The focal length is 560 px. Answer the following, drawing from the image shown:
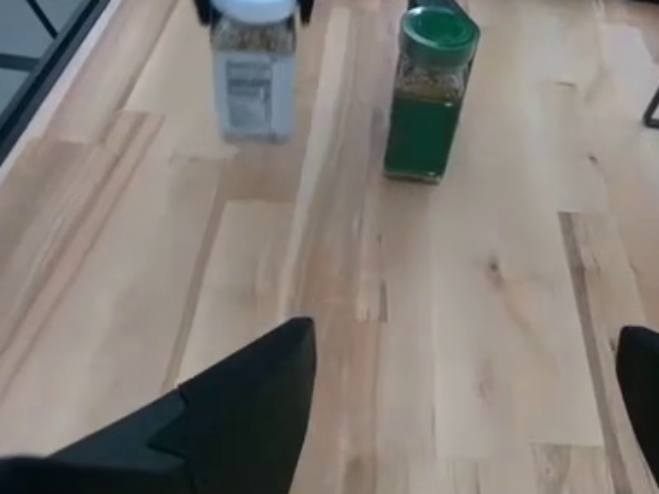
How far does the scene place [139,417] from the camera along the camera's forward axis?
7.1 centimetres

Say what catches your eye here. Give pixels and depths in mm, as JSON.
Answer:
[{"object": "green-lidded jar", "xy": [429, 87], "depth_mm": 322}]

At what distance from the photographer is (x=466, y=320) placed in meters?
0.320

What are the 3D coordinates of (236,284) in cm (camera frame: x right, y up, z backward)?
(-5.2, -2.1, -33.4)

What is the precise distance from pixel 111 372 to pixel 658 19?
0.602 m

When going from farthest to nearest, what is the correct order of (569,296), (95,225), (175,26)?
(175,26), (95,225), (569,296)

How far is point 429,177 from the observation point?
38.0 cm

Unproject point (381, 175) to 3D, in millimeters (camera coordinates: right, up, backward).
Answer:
(37, 50, -392)

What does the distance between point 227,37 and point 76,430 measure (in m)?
0.202

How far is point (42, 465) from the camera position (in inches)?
1.67

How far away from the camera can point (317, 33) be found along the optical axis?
495 millimetres

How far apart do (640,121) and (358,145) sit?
24.5 centimetres

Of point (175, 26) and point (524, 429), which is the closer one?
point (524, 429)

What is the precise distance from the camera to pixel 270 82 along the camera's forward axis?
0.310 m

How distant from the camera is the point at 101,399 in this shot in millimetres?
291

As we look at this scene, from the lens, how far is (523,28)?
1.710 ft

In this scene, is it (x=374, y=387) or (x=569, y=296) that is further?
(x=569, y=296)

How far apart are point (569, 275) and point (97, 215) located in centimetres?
29.5
